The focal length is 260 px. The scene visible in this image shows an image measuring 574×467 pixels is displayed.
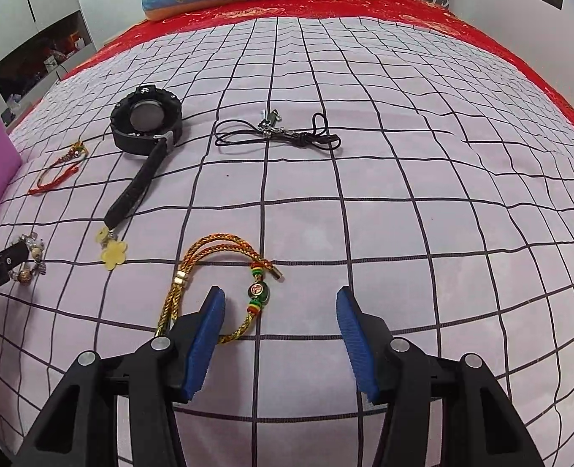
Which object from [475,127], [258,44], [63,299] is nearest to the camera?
[63,299]

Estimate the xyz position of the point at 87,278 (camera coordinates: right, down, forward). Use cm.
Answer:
(-13.1, 3.0, 13.2)

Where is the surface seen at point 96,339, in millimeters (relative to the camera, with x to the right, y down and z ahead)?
(-109, 61, 110)

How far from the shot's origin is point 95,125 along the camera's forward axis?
234 millimetres

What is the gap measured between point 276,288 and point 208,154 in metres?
0.117

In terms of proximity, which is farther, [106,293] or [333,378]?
[106,293]

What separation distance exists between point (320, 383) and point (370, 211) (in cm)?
9.7

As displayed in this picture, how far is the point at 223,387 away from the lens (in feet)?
0.327

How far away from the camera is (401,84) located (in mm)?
238

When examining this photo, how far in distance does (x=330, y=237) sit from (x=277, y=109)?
0.436 ft

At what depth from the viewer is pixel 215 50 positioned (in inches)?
12.98

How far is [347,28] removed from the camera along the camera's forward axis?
383mm

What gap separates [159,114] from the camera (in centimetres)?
18.9

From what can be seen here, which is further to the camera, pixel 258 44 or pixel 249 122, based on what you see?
pixel 258 44

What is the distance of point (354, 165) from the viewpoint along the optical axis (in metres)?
0.167

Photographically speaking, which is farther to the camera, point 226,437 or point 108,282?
point 108,282

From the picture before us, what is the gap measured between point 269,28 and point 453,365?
0.549 meters

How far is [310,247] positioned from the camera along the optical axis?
0.136m

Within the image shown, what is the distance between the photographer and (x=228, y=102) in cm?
22.1

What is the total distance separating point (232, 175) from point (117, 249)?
92 millimetres

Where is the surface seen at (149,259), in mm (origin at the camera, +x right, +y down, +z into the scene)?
(-81, 15, 136)

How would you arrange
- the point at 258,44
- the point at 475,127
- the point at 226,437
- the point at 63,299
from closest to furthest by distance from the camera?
the point at 226,437 < the point at 63,299 < the point at 475,127 < the point at 258,44

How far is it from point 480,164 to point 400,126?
8.0 cm
